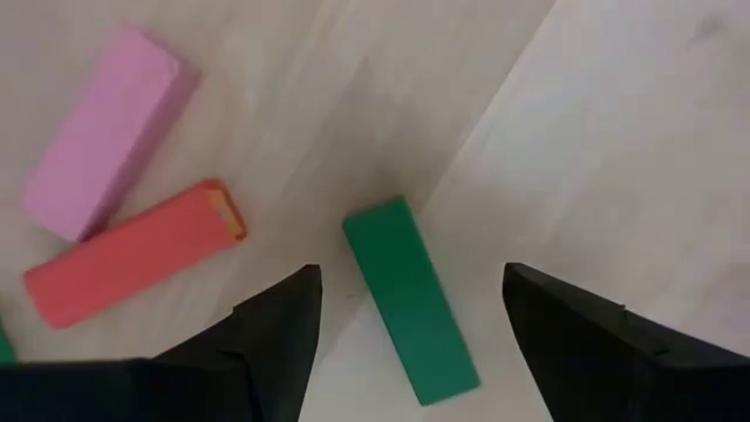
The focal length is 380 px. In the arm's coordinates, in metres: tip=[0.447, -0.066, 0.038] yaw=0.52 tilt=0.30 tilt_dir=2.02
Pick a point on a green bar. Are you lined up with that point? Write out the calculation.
Green bar: at (409, 298)
Going straight down, the gripper lands at: (401, 258)
Offset right in the image ≈ 0.004 m
Offset up in the image ≈ -0.016 m
Image right, in the arm's axes = (cos(yaw), sin(yaw)) = (cos(0.52), sin(0.52)) = (0.868, 0.497)
Image up, in the arm's axes = (-sin(yaw), cos(yaw)) = (-0.497, 0.868)
Move = offset right × image right + offset up × image up = 0.004 × (0.868, 0.497) + (-0.016) × (-0.497, 0.868) = (0.011, -0.012) m
Goal = tip + move = (0.447, -0.066) + (0.011, -0.012) = (0.458, -0.078) m
Length of the move = √(0.011² + (-0.012)²) = 0.016 m
Lined up (within 0.02 m)? 0.016 < 0.02, so yes
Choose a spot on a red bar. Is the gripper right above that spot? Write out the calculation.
Red bar: at (130, 253)
Going straight down, the gripper lands at: (401, 258)
Offset right in the image ≈ -0.096 m
Offset up in the image ≈ 0.002 m
Image right, in the arm's axes = (cos(yaw), sin(yaw)) = (cos(0.52), sin(0.52)) = (0.868, 0.497)
Image up, in the arm's axes = (-sin(yaw), cos(yaw)) = (-0.497, 0.868)
Move = offset right × image right + offset up × image up = -0.096 × (0.868, 0.497) + 0.002 × (-0.497, 0.868) = (-0.084, -0.046) m
Goal = tip + move = (0.447, -0.066) + (-0.084, -0.046) = (0.363, -0.112) m
Length of the move = √((-0.084)² + (-0.046)²) = 0.096 m
Lined up (within 0.02 m)? 0.096 ≥ 0.02, so no
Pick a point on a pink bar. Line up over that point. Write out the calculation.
Pink bar: at (102, 133)
Going straight down, the gripper lands at: (401, 258)
Offset right in the image ≈ -0.108 m
Offset up in the image ≈ 0.045 m
Image right, in the arm's axes = (cos(yaw), sin(yaw)) = (cos(0.52), sin(0.52)) = (0.868, 0.497)
Image up, in the arm's axes = (-sin(yaw), cos(yaw)) = (-0.497, 0.868)
Move = offset right × image right + offset up × image up = -0.108 × (0.868, 0.497) + 0.045 × (-0.497, 0.868) = (-0.116, -0.015) m
Goal = tip + move = (0.447, -0.066) + (-0.116, -0.015) = (0.331, -0.081) m
Length of the move = √((-0.116)² + (-0.015)²) = 0.117 m
Lined up to begin with (within 0.02 m)? 0.117 ≥ 0.02, so no
